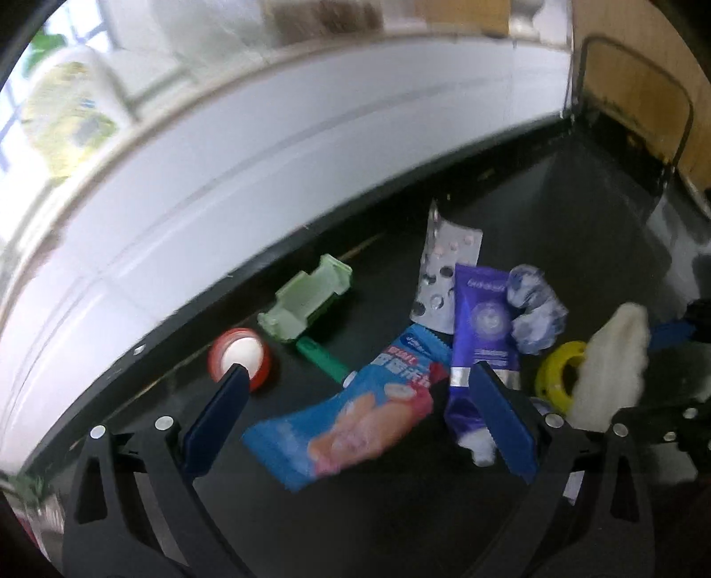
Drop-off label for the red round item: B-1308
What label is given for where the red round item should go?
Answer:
The red round item should go to B-1308.
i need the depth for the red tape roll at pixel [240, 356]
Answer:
Somewhere near 7.7 in.
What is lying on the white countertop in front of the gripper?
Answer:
The countertop is black, with assorted small items.
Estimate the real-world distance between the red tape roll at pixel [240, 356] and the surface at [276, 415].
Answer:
Just about 2.1 in.
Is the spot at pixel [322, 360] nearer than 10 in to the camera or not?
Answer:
Yes.
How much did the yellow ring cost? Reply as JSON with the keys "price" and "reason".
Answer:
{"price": null, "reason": "The price can't be told from the photo."}
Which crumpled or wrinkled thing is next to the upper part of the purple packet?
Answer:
A crumpled, pale piece of what looks like paper or plastic is next to the purple packet.
